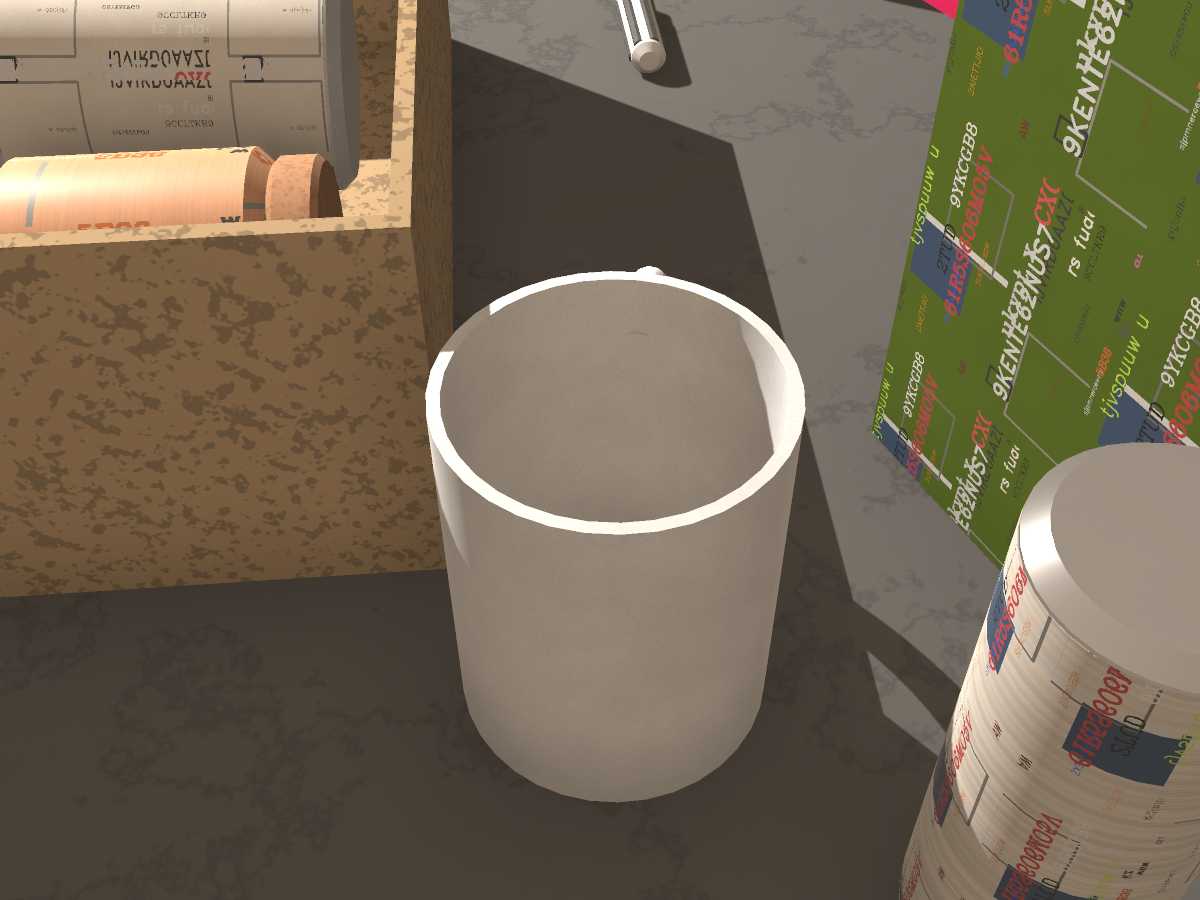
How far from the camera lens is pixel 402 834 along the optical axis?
1.067 feet

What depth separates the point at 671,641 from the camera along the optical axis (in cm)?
28.5

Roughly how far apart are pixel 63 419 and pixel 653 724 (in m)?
0.162

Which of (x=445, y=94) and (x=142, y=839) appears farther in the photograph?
(x=445, y=94)

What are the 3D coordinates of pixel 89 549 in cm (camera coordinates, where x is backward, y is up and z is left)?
(-36.4, -2.7, 13.9)

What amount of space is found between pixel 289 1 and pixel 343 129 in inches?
1.60

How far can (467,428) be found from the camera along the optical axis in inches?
12.35

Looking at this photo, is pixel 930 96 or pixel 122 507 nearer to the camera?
pixel 122 507

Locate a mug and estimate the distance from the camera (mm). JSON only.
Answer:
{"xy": [612, 607], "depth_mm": 274}

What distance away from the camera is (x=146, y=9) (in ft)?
1.319

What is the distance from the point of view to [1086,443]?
32.7 cm

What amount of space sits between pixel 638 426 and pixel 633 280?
48mm

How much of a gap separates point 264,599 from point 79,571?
5.1 cm

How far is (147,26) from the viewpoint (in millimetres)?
401

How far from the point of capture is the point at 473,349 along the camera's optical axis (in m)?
0.303

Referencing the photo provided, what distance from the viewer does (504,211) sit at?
1.644 feet

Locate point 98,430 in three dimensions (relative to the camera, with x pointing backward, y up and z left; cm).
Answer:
(-33.3, 0.5, 12.5)

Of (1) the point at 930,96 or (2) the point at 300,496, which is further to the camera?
(1) the point at 930,96
